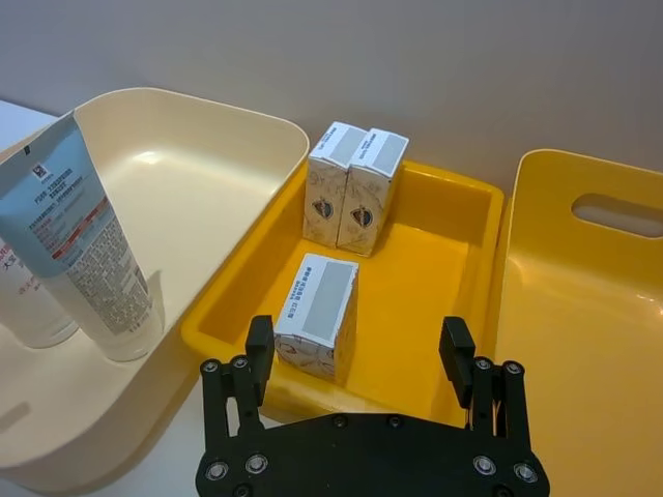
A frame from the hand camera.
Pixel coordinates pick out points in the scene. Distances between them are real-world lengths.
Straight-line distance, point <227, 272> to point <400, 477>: 20 centimeters.
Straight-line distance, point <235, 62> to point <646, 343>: 45 centimeters.
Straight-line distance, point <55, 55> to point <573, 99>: 55 centimeters.
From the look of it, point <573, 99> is 30 centimeters from the camera.
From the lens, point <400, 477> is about 11 centimeters away.
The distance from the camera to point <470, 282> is 32 centimeters.
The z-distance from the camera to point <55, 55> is 47 centimeters.
